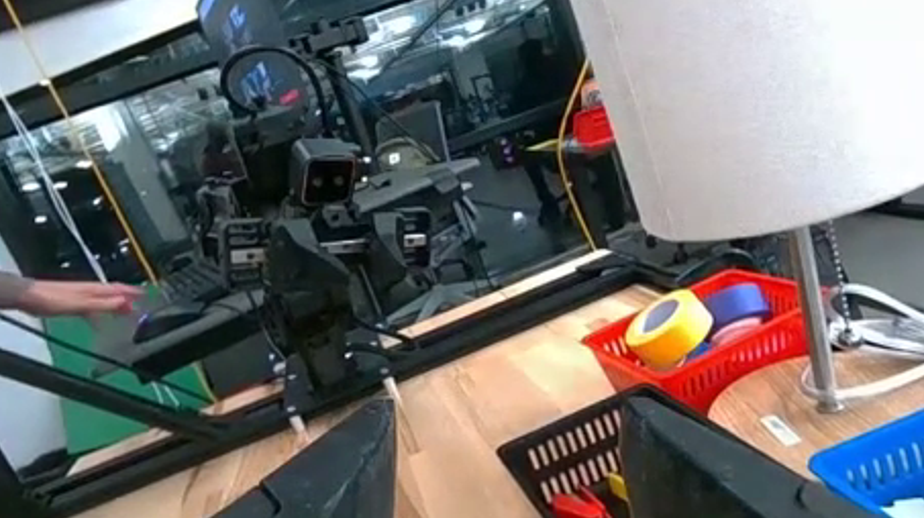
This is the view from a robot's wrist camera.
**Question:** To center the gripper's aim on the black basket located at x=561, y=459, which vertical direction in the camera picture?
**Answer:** down

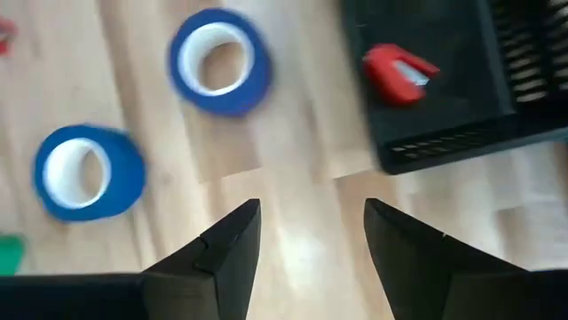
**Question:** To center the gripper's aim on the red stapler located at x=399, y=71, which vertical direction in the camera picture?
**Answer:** up

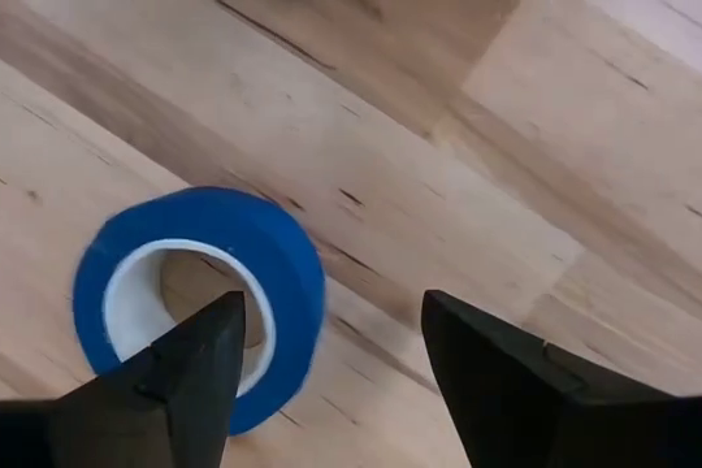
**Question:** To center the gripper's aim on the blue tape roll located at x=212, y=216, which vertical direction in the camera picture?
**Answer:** up

